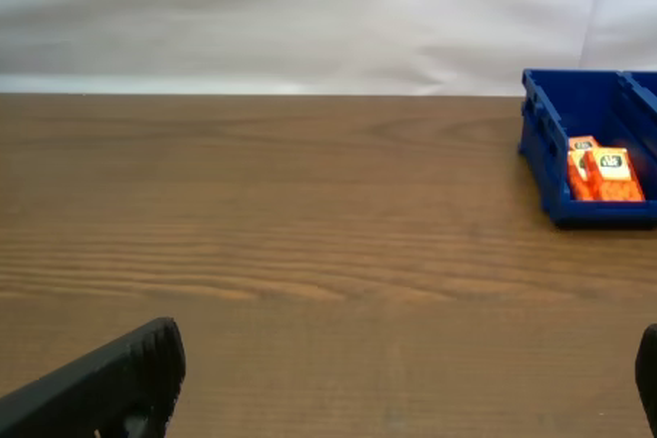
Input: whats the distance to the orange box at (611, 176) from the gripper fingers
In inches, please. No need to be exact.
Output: It measures 13in.
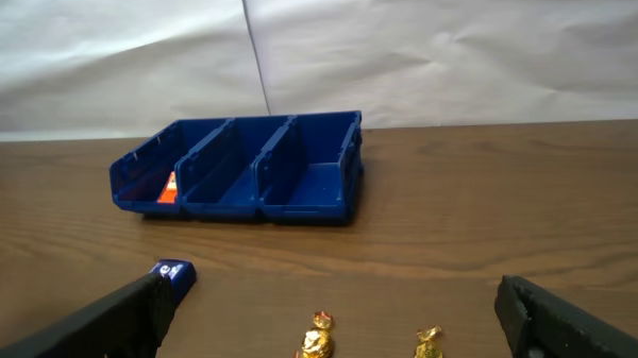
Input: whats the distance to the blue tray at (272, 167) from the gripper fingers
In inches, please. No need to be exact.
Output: It measures 13in.
